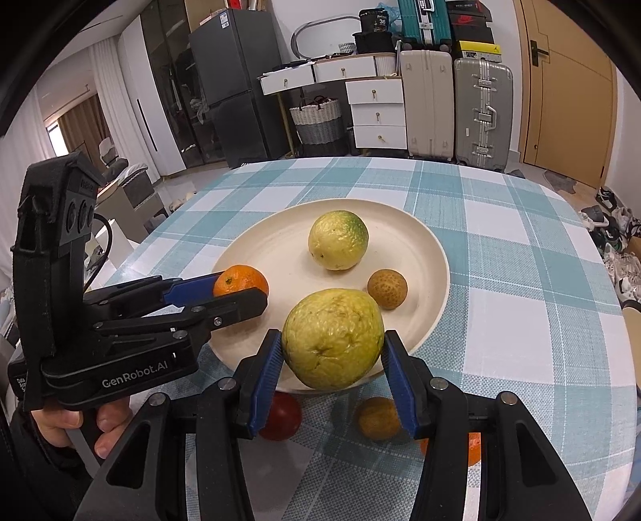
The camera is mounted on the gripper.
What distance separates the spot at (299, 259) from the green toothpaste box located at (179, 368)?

green toothpaste box not visible

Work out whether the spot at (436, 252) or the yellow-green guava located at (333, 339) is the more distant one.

the spot at (436, 252)

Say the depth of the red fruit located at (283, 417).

12.2 cm

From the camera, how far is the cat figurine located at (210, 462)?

no cat figurine in this image

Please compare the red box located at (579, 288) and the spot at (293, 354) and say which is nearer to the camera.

not in the image

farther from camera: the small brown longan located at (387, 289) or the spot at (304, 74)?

the spot at (304, 74)

